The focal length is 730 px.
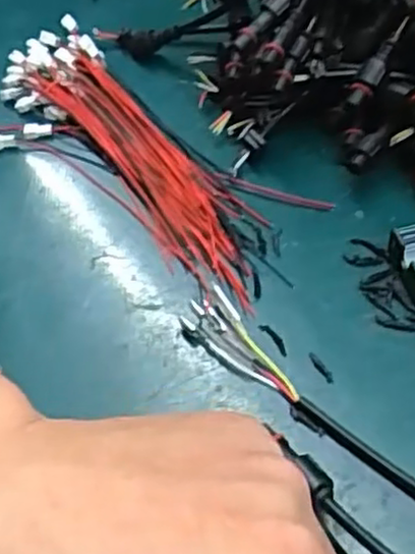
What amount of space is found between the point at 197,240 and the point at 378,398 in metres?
0.100

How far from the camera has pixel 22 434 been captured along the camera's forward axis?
0.578 feet

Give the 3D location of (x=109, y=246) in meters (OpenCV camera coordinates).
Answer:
(-0.042, -0.013, 0.316)

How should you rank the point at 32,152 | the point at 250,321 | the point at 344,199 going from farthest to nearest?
the point at 32,152
the point at 344,199
the point at 250,321

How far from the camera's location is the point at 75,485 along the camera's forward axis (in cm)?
15.9

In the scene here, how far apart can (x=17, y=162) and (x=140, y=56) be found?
0.311 feet

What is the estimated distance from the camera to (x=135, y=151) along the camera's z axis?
0.340 metres

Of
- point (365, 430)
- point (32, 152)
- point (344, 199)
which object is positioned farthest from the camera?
point (32, 152)

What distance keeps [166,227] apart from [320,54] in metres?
0.105

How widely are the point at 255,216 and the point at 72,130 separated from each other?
0.348 ft

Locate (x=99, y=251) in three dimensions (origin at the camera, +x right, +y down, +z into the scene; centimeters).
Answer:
(-4.7, -1.1, 31.5)

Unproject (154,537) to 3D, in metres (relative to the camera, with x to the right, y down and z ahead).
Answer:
(-0.010, 0.051, 0.148)

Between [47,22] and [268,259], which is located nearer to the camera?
[268,259]

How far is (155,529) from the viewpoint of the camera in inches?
5.86

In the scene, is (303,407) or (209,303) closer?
(303,407)

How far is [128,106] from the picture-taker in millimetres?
361

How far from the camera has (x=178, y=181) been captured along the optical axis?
330 mm

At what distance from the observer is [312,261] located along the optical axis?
30.1cm

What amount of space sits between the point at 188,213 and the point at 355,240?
0.239 feet

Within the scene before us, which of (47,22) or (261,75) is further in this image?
(47,22)

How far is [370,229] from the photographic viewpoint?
1.002 ft

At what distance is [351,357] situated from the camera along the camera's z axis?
0.895ft

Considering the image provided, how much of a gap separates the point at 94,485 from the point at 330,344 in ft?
0.453
